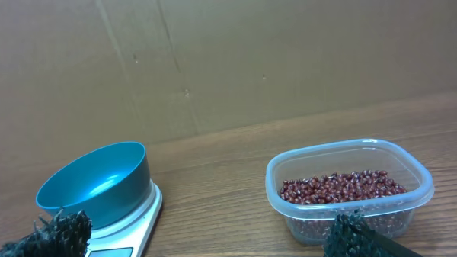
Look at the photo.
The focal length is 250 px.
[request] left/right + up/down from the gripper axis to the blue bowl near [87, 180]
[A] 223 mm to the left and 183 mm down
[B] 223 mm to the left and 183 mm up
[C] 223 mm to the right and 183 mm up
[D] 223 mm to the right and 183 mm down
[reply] A
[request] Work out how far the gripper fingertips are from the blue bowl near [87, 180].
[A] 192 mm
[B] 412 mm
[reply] B
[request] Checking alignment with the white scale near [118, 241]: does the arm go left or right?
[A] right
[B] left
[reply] B
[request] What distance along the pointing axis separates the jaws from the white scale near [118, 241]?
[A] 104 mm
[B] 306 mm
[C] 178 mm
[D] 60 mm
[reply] C
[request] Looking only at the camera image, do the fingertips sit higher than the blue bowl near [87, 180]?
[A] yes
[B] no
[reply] B
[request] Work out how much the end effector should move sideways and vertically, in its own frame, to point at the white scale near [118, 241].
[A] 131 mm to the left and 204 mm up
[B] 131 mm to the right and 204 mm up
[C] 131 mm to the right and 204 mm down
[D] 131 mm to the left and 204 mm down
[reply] D
